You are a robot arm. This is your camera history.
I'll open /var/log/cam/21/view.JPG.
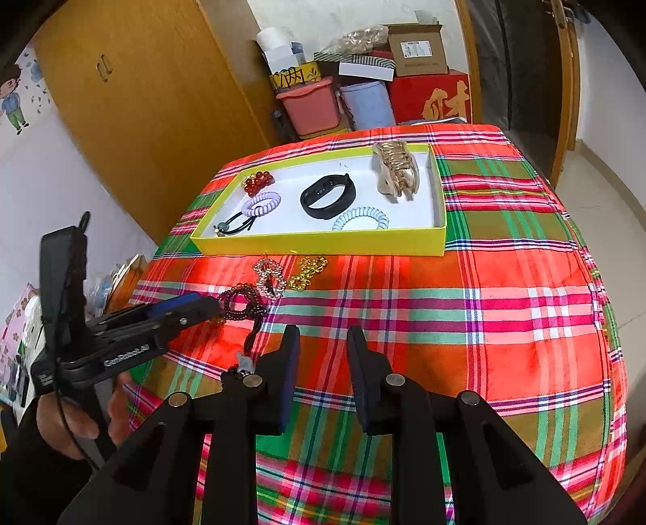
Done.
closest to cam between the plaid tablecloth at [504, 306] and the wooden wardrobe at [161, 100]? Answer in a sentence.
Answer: It's the plaid tablecloth.
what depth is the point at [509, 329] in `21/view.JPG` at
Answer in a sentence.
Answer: The camera is 13.7 centimetres from the point at [509, 329] in `21/view.JPG`.
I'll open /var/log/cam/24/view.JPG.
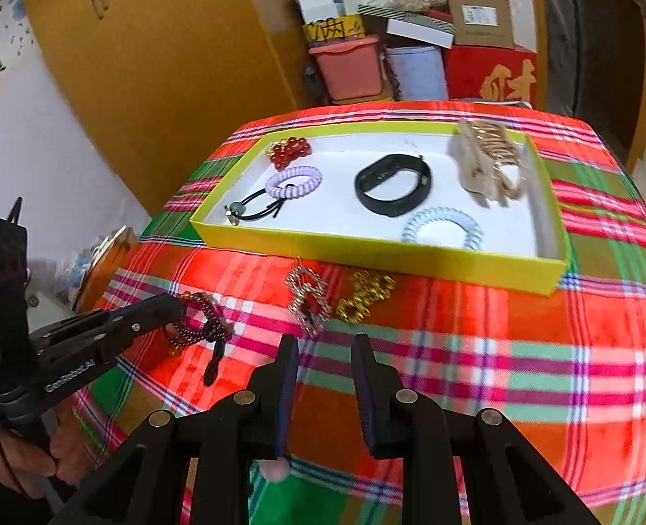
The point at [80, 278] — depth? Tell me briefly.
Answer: Close to 64.2 centimetres.
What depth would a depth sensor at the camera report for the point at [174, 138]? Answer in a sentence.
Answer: The depth is 75.9 centimetres.
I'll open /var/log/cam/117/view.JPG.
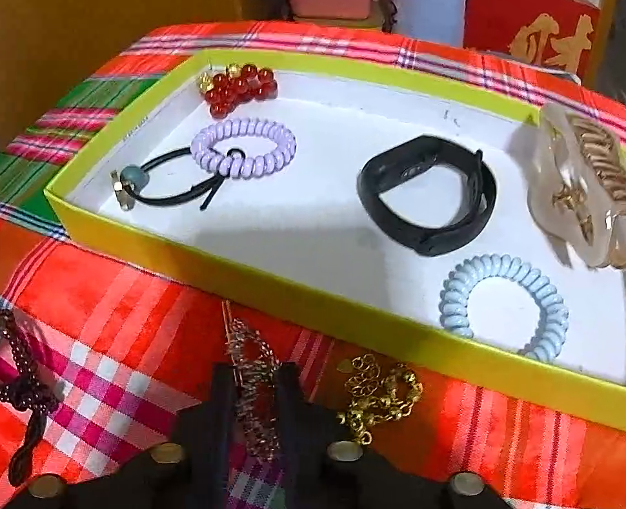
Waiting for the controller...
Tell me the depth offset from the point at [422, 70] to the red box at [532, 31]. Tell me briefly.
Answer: Close to 53.4 centimetres.
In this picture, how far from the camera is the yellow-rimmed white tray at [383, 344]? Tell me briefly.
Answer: Maybe 13.0 centimetres.
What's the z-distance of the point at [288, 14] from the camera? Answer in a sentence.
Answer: It's 76.5 centimetres away.
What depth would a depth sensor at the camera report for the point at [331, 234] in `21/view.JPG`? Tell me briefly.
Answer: Roughly 20.6 centimetres.
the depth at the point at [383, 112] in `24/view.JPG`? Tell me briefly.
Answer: 33.2 centimetres, roughly.
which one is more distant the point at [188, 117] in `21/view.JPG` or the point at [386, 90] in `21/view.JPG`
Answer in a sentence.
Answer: The point at [386, 90] in `21/view.JPG` is more distant.
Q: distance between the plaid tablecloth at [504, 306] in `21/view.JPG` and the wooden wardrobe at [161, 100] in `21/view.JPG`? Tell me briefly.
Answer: Straight line: 96.1 centimetres.
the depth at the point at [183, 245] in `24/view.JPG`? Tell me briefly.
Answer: 26.3 centimetres from the camera.
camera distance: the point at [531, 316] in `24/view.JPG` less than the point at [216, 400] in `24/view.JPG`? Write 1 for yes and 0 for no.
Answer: 1
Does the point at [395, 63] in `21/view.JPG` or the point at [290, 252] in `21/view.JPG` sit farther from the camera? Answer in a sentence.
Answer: My answer is the point at [395, 63] in `21/view.JPG`.
